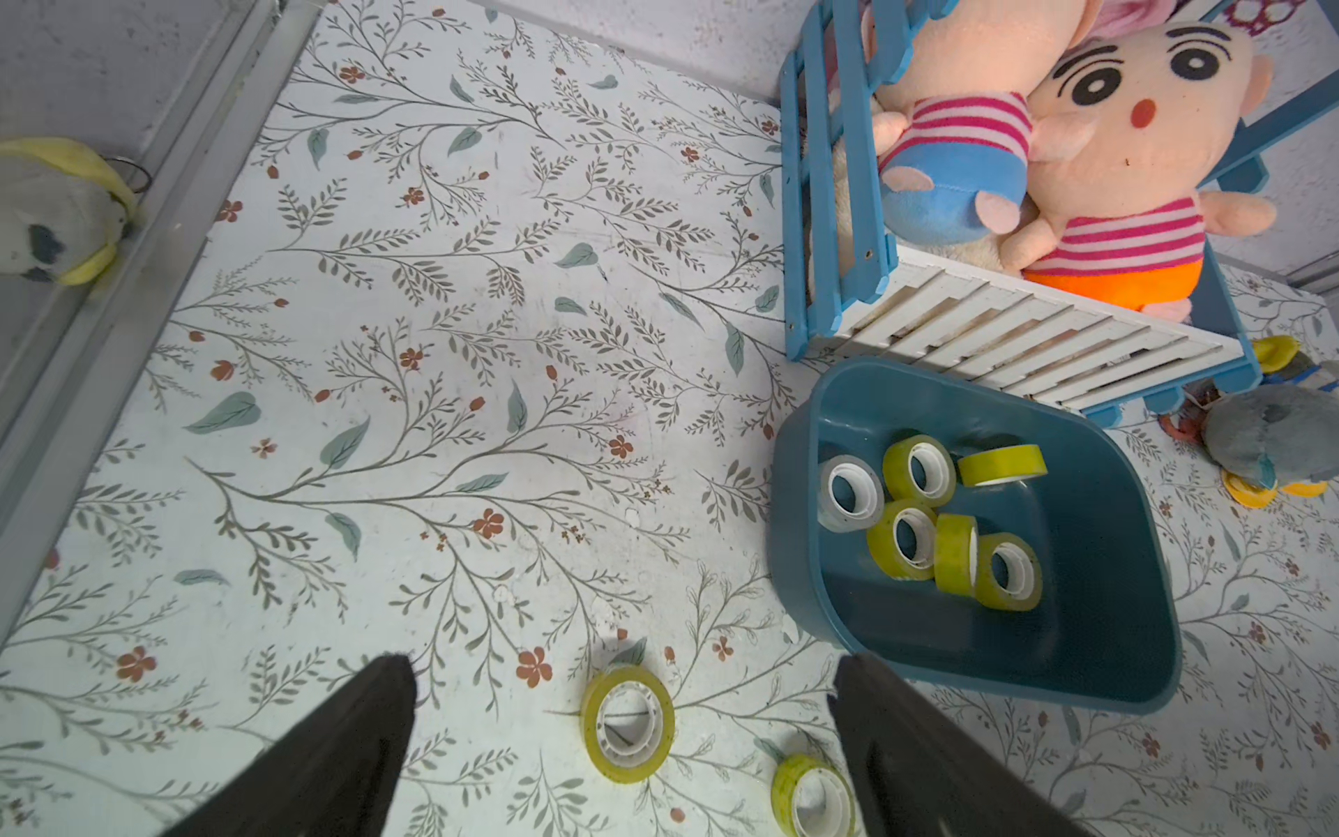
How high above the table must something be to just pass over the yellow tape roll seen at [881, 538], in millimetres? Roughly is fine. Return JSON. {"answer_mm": 16}
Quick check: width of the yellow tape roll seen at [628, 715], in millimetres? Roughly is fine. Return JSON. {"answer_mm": 46}
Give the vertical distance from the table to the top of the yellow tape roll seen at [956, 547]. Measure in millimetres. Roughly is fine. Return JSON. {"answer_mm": 36}
